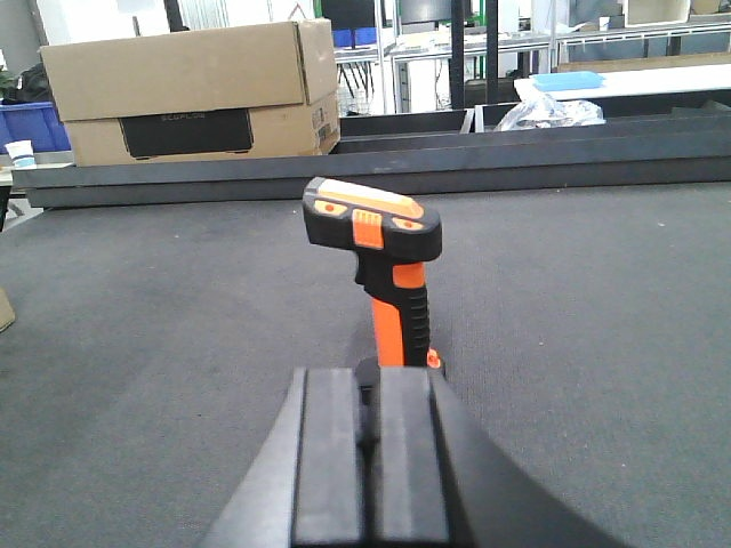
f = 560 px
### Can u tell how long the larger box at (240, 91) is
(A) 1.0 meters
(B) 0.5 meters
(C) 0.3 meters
B

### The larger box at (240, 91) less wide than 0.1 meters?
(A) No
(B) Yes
A

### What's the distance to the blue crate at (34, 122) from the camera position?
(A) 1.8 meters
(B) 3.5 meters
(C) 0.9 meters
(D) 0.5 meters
A

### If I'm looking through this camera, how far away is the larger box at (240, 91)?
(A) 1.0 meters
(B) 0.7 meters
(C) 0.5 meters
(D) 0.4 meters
A

